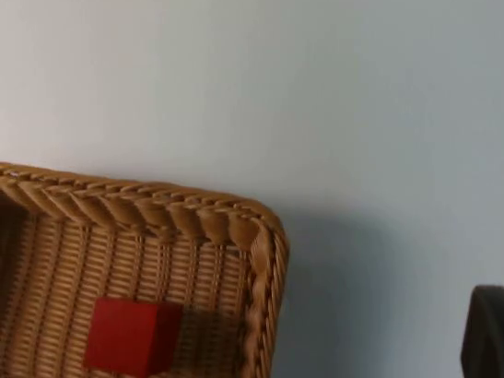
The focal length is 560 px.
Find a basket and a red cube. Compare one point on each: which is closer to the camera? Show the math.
Basket: at (83, 239), depth ≈ 49.1 cm
Red cube: at (134, 334), depth ≈ 41.3 cm
Depths: 41.3 < 49.1
Closer to the camera: red cube
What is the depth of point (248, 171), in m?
0.495
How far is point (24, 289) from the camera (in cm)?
49.0
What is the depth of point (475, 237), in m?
0.454
